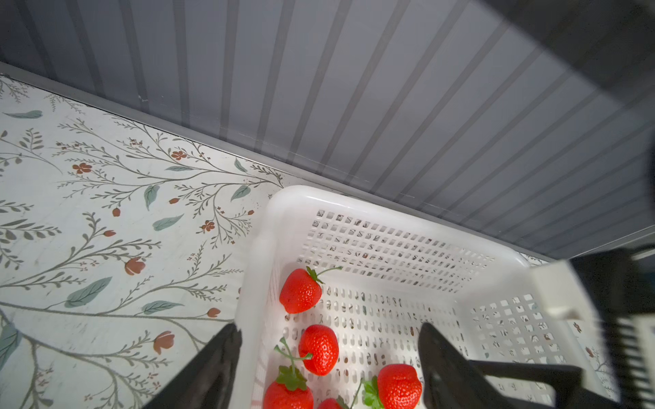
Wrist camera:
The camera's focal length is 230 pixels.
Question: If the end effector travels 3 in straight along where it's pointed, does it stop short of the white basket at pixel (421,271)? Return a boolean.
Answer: true

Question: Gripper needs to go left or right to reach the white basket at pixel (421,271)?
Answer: right

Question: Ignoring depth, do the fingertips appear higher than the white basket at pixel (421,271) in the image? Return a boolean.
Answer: false

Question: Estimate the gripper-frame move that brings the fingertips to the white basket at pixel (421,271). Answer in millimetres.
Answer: right by 122, down by 118, forward by 165

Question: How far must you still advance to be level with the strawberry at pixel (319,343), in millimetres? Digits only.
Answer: 70

